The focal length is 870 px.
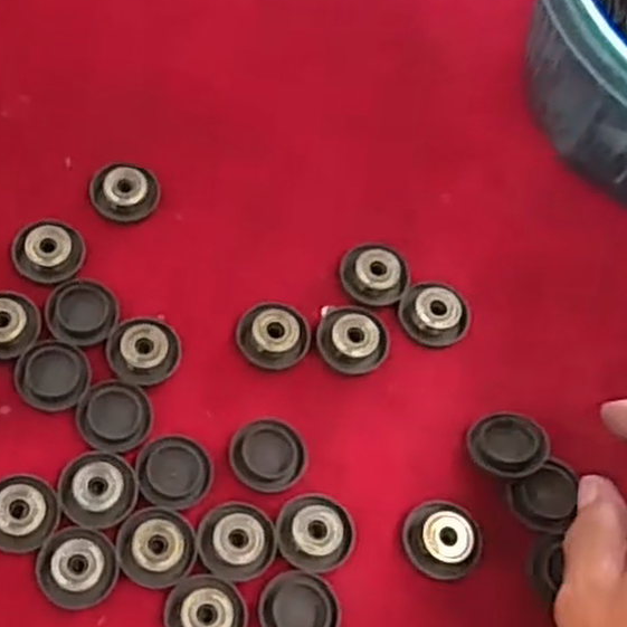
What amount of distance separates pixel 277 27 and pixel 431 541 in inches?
11.71

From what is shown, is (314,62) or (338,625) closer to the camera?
(338,625)

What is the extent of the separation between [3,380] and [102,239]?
84 millimetres

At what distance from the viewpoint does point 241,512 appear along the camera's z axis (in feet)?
1.20

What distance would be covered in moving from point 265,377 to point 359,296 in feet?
0.21

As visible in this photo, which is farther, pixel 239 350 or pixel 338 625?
pixel 239 350

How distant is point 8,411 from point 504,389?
0.754ft

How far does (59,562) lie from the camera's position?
337 mm

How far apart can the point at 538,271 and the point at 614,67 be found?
0.10m

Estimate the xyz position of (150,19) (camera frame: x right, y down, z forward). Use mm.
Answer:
(-92, -162, 493)

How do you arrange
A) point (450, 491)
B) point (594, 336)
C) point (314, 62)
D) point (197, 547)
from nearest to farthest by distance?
point (197, 547) < point (450, 491) < point (594, 336) < point (314, 62)

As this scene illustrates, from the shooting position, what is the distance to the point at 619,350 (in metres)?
0.44

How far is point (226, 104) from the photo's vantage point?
18.72 inches

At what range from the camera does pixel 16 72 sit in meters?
0.46

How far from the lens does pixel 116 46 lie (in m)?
0.48

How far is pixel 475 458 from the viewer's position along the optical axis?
0.40 metres

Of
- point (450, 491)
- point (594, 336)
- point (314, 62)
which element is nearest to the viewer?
point (450, 491)

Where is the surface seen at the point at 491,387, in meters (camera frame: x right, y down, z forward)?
(0.082, 0.036, 0.424)

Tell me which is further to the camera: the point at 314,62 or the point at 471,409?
the point at 314,62

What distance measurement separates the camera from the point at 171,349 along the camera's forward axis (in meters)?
0.39

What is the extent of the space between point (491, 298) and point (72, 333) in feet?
0.67

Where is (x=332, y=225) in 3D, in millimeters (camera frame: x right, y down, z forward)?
(8, -43, 447)

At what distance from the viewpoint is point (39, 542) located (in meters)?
0.34
